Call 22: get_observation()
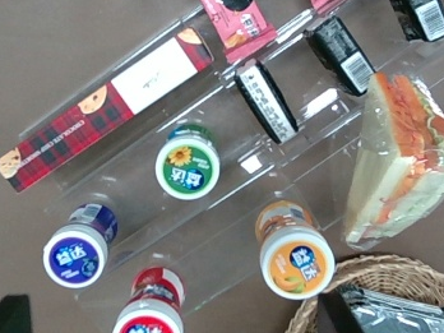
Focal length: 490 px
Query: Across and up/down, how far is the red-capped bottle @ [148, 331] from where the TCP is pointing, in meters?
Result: Left: 0.039 m, down: 0.130 m
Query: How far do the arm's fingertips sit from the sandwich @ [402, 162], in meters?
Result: 0.231 m
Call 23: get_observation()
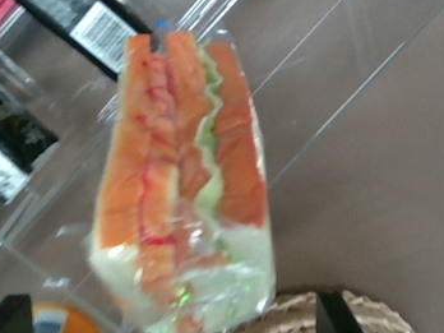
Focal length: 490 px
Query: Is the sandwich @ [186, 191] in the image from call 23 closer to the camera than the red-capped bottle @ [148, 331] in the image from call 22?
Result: Yep
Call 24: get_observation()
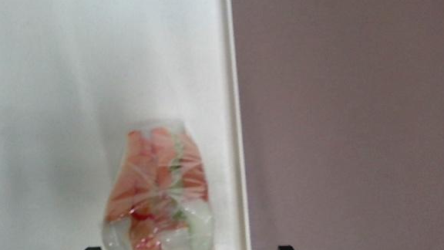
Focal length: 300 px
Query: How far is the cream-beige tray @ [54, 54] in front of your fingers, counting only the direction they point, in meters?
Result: 0.080 m
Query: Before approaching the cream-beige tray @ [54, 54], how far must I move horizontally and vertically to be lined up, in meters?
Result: Left: 0.108 m, up: 0.113 m
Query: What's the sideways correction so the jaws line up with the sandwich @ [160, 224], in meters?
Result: Left: 0.020 m
